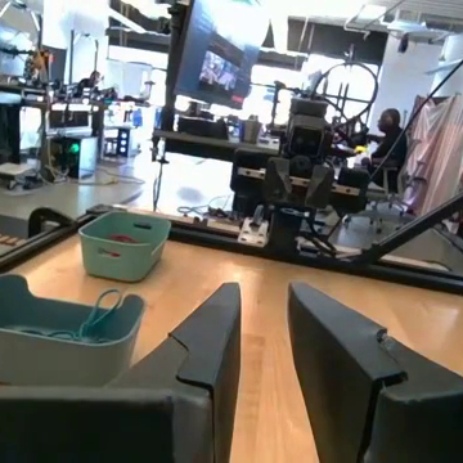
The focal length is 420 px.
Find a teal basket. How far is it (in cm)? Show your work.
Pixel: (121, 261)
Opposite edges: (81, 239), (161, 252)
Size in the image = √((161 - 81)² + (252 - 239)²) = 81 px
Physical size ≈ 11.3 cm
Depth = focal length × physical size / size in the image = 420 × 11.3 / 81 = 58.6 cm
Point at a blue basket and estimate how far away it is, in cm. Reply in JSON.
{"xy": [9, 354], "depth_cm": 32.4}
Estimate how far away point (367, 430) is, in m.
0.062
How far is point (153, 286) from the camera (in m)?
0.575
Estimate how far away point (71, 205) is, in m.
3.791
